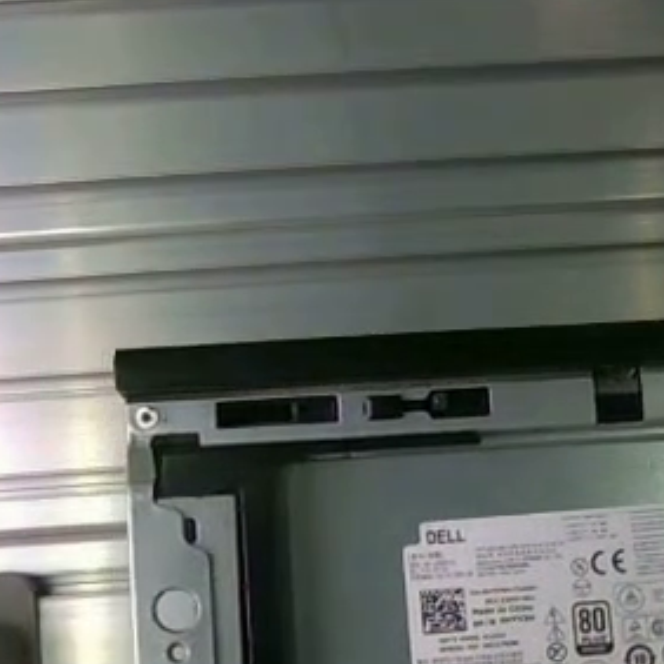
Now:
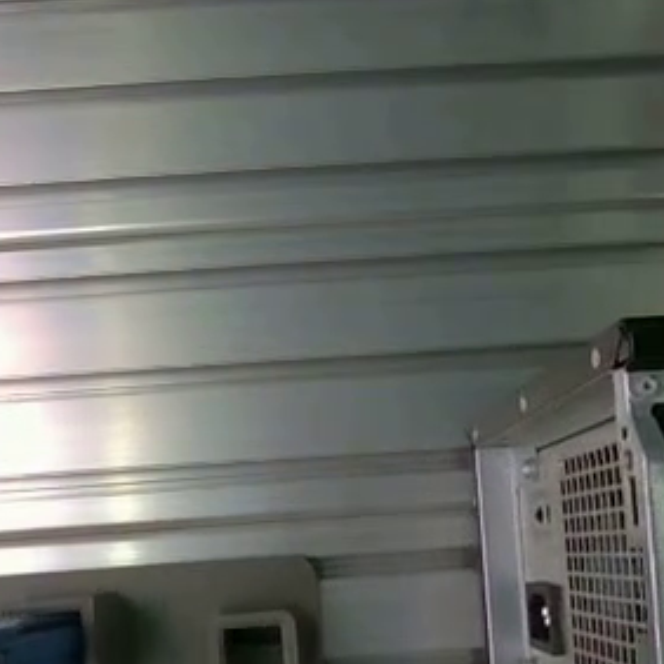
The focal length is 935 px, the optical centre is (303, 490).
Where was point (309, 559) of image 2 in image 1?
[29, 576]
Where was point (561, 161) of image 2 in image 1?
[295, 177]
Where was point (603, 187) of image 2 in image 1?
[338, 203]
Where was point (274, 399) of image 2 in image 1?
[1, 417]
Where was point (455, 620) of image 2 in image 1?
hidden
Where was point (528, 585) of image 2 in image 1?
hidden
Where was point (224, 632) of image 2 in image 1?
out of view
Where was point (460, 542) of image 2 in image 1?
hidden
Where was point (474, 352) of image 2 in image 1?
hidden
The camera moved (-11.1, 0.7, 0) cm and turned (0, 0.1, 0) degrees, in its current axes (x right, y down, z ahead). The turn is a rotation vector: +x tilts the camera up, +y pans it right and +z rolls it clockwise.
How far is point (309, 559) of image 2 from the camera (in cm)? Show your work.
In image 1: (29, 576)
Lens distortion: small
With the camera's turn undone = (29, 576) rotated by (0, -0.1, 0) degrees = (27, 576)
Parallax in x = 27 - 309 = -282 px
Pixels from centre = 27 - 303 = -276 px
Depth = (focal length * move right - pixels from centre * move ahead) / parallax = (935 * (-11.1) - (-276) * 0) / (-282) = (-10378.5 - 0) / (-282) = -10378.5 / (-282) = 36.8 cm
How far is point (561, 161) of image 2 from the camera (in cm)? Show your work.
In image 1: (295, 177)
Lens distortion: small
With the camera's turn undone = (295, 177) rotated by (0, -0.1, 0) degrees = (293, 177)
Parallax in x = 293 - 561 = -268 px
Pixels from centre = 293 - 303 = -10 px
Depth = (focal length * move right - pixels from centre * move ahead) / parallax = (935 * (-11.1) - (-10) * 0) / (-268) = (-10378.5 - 0) / (-268) = -10378.5 / (-268) = 38.7 cm
